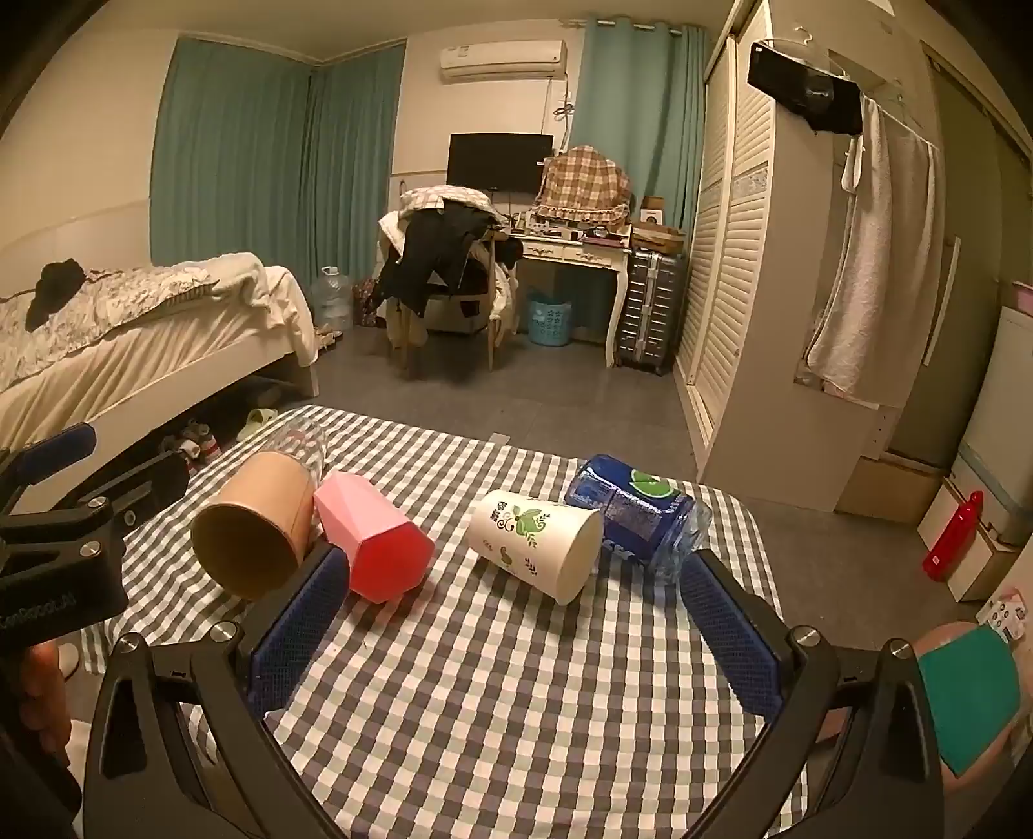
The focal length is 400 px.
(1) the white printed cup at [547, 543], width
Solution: 5.7 cm
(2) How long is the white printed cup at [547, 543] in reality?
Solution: 9.3 cm
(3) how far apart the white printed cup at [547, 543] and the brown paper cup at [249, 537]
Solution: 23.3 cm
